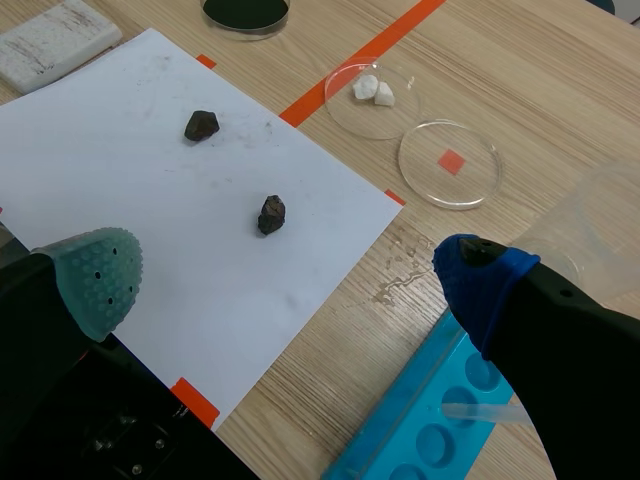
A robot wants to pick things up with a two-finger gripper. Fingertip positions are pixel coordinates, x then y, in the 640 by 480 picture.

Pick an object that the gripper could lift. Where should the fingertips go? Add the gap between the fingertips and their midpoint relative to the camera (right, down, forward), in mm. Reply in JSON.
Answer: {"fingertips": [[243, 218], [298, 218]], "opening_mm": 41, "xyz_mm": [-41, -14, 293]}

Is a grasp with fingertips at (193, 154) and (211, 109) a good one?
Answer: Yes

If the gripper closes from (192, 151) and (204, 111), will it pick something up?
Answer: Yes

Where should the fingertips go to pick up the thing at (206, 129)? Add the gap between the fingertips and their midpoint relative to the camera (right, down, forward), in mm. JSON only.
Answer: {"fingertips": [[197, 160], [208, 104]], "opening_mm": 58, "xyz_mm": [-101, -88, 320]}

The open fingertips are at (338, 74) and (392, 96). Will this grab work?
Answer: No

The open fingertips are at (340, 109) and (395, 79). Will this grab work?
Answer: Yes

